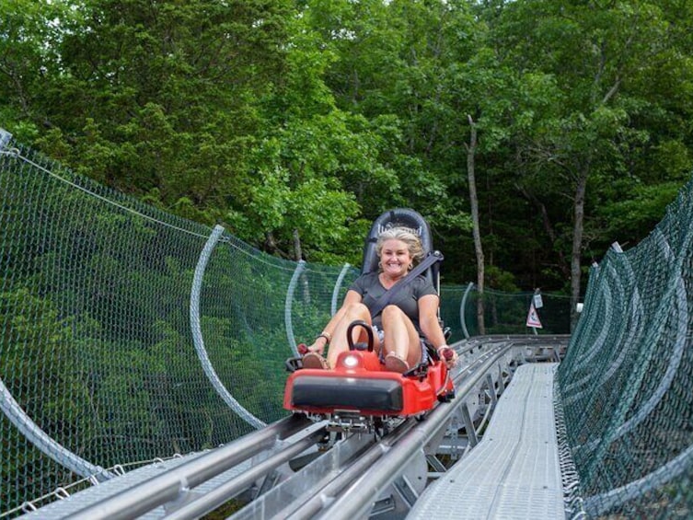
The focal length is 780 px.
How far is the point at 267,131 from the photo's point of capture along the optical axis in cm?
1746

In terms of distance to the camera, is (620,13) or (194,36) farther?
(620,13)

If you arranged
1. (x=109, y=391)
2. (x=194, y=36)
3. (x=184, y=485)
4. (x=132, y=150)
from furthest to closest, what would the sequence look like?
(x=194, y=36), (x=132, y=150), (x=109, y=391), (x=184, y=485)

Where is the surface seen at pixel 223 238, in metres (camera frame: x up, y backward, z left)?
(0.16, -5.71, 0.90)

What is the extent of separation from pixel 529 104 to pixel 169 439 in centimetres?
2058

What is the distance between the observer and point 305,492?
324 cm

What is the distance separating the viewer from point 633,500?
2.95 meters

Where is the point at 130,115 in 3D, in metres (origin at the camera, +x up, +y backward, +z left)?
(2.53, -13.64, 3.79)

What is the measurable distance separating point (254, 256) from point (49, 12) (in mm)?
9804

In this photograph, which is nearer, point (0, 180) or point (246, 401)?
point (0, 180)

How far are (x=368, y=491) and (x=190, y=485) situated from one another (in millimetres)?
715

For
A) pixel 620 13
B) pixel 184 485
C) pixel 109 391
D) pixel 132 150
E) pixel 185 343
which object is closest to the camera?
pixel 184 485

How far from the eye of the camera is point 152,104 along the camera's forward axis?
12.4 metres

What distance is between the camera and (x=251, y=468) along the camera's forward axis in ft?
11.2

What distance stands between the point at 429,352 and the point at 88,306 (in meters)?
2.20

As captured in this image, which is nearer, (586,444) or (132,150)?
(586,444)

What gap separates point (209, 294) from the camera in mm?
5532

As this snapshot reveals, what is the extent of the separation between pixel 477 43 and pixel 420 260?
70.1ft

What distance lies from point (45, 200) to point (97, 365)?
38.3 inches

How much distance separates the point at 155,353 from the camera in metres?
4.71

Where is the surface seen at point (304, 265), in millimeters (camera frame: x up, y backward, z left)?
(-51, -7280, 395)

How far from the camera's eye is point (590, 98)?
24107mm

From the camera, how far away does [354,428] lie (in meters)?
4.08
